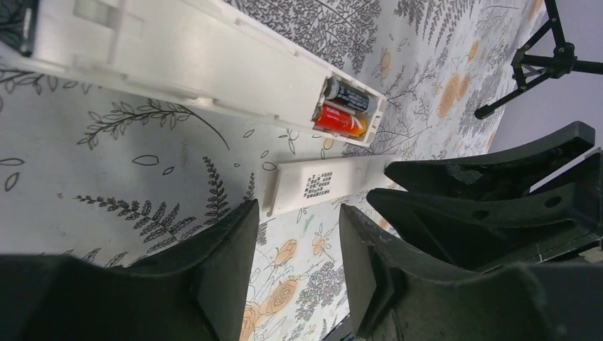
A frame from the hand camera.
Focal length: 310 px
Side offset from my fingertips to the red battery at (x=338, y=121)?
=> Right: 18 millimeters.
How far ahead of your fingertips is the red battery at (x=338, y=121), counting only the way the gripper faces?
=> 25 millimeters.
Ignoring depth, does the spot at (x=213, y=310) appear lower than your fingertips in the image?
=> Yes.
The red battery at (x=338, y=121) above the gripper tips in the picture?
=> Yes.
